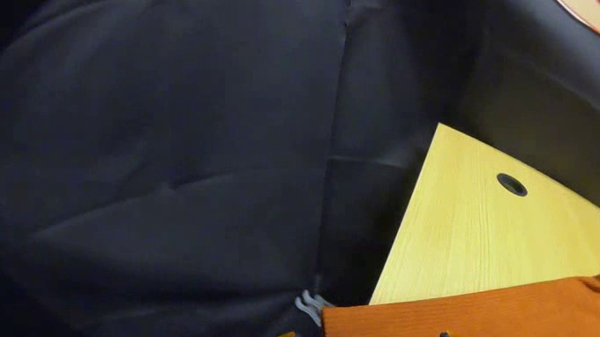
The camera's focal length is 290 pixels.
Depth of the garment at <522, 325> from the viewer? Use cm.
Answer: 12.8
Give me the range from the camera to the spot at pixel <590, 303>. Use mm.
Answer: 129
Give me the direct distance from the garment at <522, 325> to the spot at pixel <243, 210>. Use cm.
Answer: 42.8
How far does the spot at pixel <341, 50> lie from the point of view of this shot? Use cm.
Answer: 41.1
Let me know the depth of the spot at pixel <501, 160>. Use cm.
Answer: 39.4
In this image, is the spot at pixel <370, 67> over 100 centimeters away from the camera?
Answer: No.
